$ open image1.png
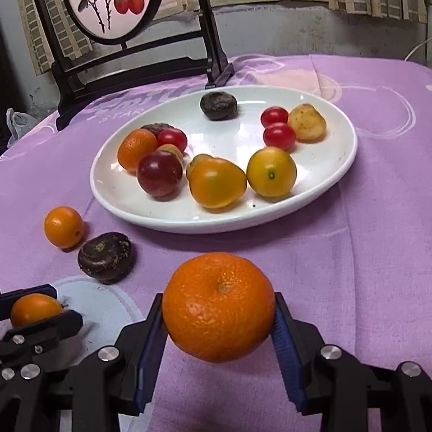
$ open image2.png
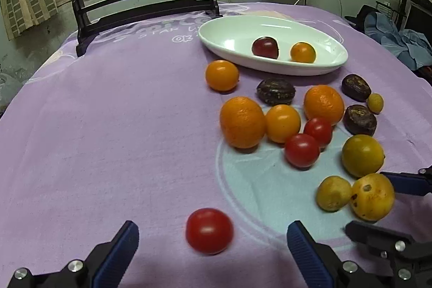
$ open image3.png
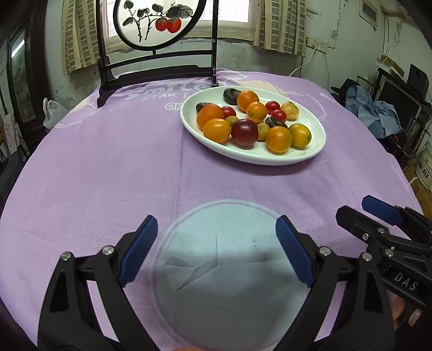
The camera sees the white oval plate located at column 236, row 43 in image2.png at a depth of 32.7 cm.
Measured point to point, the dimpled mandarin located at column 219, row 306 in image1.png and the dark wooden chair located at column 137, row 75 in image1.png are 51.1 cm apart.
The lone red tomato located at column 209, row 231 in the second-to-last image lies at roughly 12.1 cm from the camera.
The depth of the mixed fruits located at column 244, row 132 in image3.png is 21.2 cm.
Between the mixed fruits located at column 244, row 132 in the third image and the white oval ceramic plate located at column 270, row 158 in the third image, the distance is 5.5 cm.
